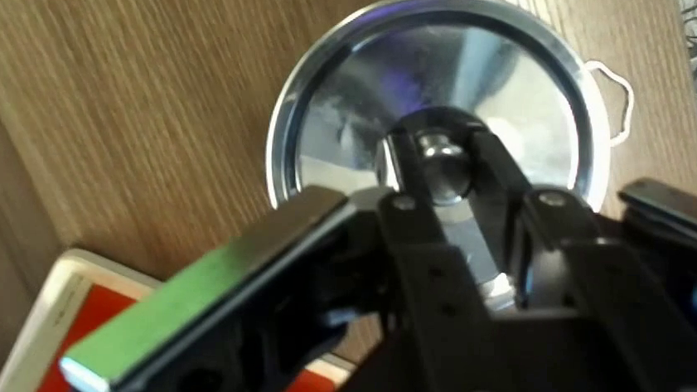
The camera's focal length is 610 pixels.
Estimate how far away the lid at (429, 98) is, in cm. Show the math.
Real size ≈ 9.2 cm
Edges: (279, 98), (601, 100)
Size in the image = √((601 - 279)² + (100 - 98)²) = 322 px
Distance = focal length · real size / size in the image = 610 · 9.2 / 322 = 17.4 cm
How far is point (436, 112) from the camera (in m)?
0.174
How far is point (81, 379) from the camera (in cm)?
8.2
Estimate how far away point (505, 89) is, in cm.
17.5
